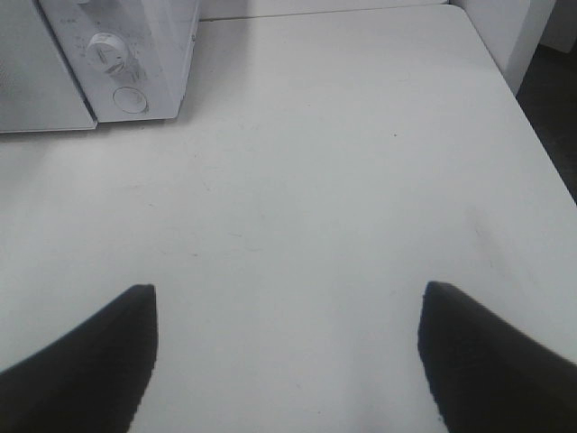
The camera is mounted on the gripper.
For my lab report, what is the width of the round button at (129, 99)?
~3.4cm
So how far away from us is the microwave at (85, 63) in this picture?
~46.6cm
